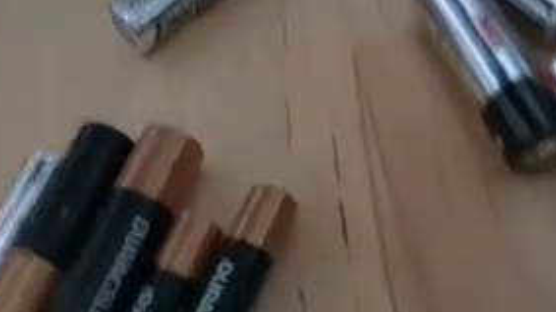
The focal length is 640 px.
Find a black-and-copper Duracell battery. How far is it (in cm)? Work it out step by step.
Pixel: (156, 185)
Endpoints: (95, 228), (152, 259)
Size in pixels = √((152 − 95)² + (259 − 228)²) = 65 px
Real size ≈ 1.3 cm
Depth = focal length × real size / size in pixels = 640 × 1.3 / 65 = 12.8 cm
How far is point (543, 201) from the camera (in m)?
0.12
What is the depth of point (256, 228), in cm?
12.0
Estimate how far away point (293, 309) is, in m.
0.12
